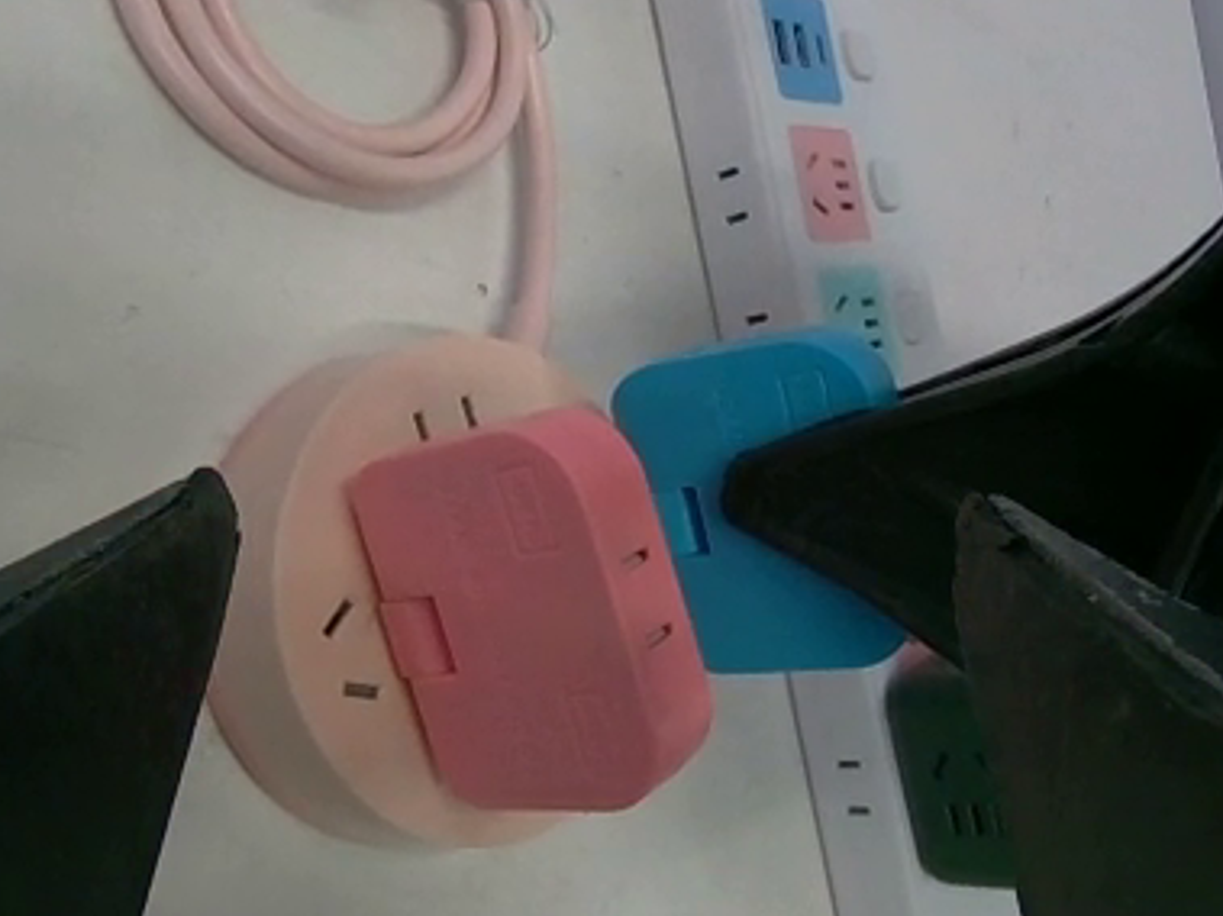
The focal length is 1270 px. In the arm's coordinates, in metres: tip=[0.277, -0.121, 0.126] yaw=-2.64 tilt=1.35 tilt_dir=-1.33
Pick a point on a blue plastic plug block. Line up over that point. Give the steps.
Blue plastic plug block: at (698, 408)
Spot straight below the gripper: (126, 612)
Offset right in the image ~ 0.075 m
Offset up in the image ~ 0.042 m
Image right, in the arm's axes = (cos(yaw), sin(yaw)) = (cos(-2.64), sin(-2.64)) = (-0.877, -0.481)
Image up, in the arm's axes = (-sin(yaw), cos(yaw)) = (0.481, -0.877)
Move = offset right * image right + offset up * image up = 0.075 * (-0.877, -0.481) + 0.042 * (0.481, -0.877) = (-0.046, -0.073) m
New position = tip + move = (0.277, -0.121) + (-0.046, -0.073) = (0.231, -0.194) m
Length of the move = sqrt((-0.046)**2 + (-0.073)**2) = 0.086 m
Lined up before moving (within 0.02 m)? 0.086 >= 0.02, so no
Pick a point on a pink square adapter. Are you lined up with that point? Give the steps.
Pink square adapter: at (534, 617)
Spot straight below the gripper: (126, 612)
Offset right in the image ~ 0.034 m
Offset up in the image ~ -0.003 m
Image right, in the arm's axes = (cos(yaw), sin(yaw)) = (cos(-2.64), sin(-2.64)) = (-0.877, -0.481)
Image up, in the arm's axes = (-sin(yaw), cos(yaw)) = (0.481, -0.877)
Move = offset right * image right + offset up * image up = 0.034 * (-0.877, -0.481) + (-0.003) * (0.481, -0.877) = (-0.031, -0.014) m
New position = tip + move = (0.277, -0.121) + (-0.031, -0.014) = (0.246, -0.135) m
Length of the move = sqrt((-0.031)**2 + (-0.014)**2) = 0.034 m
Lined up (within 0.02 m)? 0.034 >= 0.02, so no
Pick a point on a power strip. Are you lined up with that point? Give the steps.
Power strip: at (769, 49)
Spot straight below the gripper: (126, 612)
Offset right in the image ~ 0.145 m
Offset up in the image ~ 0.173 m
Image right, in the arm's axes = (cos(yaw), sin(yaw)) = (cos(-2.64), sin(-2.64)) = (-0.877, -0.481)
Image up, in the arm's axes = (-sin(yaw), cos(yaw)) = (0.481, -0.877)
Move = offset right * image right + offset up * image up = 0.145 * (-0.877, -0.481) + 0.173 * (0.481, -0.877) = (-0.044, -0.221) m
New position = tip + move = (0.277, -0.121) + (-0.044, -0.221) = (0.233, -0.342) m
Length of the move = sqrt((-0.044)**2 + (-0.221)**2) = 0.225 m
Lined up (within 0.02 m)? 0.225 >= 0.02, so no
